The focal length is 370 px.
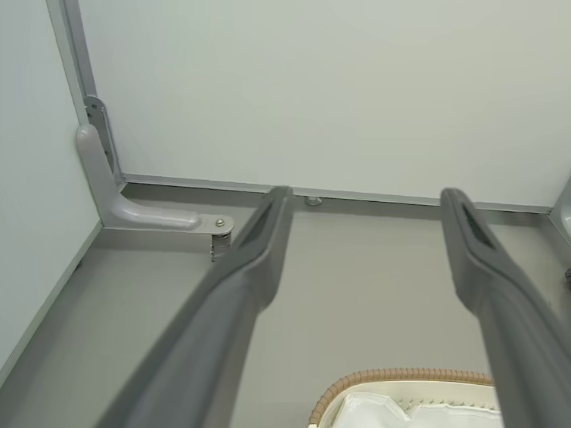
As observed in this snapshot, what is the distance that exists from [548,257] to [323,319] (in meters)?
0.544

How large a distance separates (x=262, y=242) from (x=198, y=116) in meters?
0.644

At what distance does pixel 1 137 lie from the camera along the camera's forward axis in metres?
0.435

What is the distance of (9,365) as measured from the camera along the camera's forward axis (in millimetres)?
498

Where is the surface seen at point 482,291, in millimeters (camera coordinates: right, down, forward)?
(41, 17, 73)

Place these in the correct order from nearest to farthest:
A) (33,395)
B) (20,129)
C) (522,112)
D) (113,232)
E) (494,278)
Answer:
(494,278)
(20,129)
(33,395)
(522,112)
(113,232)

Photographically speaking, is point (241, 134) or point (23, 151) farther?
point (241, 134)

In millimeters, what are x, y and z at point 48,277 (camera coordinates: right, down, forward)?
(-312, 84, 556)

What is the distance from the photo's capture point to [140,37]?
601mm

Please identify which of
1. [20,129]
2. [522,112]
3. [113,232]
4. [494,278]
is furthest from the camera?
[113,232]

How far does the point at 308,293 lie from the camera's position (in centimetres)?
68.0

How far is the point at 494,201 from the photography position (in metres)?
0.766

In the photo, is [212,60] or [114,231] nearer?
[212,60]

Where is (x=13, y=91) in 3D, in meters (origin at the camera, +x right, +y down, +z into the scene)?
(-0.297, -0.136, 0.441)

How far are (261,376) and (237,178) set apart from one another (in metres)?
0.372

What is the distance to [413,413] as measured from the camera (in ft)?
1.421

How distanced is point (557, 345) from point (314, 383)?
55.5 cm

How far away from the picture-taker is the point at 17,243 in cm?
48.7

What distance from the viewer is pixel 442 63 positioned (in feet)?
1.907

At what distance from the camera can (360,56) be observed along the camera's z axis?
1.925 feet

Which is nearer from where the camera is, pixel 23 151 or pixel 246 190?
pixel 23 151

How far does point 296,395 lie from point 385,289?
24.4cm

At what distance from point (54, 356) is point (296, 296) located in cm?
35.9
